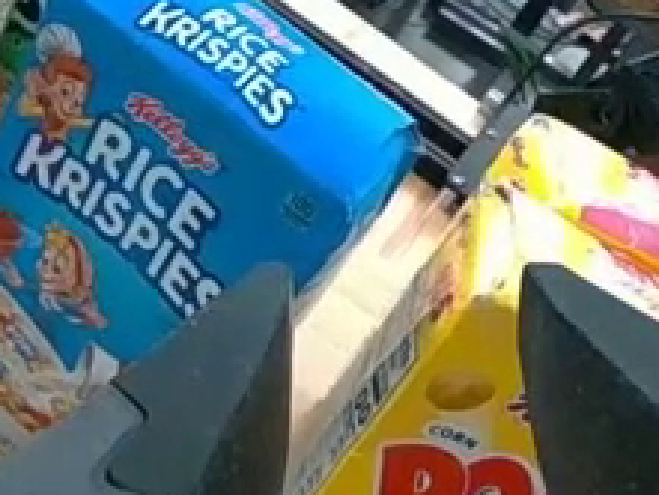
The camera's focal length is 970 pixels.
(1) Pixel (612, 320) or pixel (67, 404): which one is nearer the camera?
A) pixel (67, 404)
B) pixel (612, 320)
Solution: B
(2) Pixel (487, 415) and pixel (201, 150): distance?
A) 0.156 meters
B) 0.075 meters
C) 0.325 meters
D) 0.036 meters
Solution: B
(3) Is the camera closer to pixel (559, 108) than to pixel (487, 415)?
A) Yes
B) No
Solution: B
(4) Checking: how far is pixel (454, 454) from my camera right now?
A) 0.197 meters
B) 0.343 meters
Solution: A
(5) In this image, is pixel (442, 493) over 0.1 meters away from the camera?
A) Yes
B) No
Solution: A
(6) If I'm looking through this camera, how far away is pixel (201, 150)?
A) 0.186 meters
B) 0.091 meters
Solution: A
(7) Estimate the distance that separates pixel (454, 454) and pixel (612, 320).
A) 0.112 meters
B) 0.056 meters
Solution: A
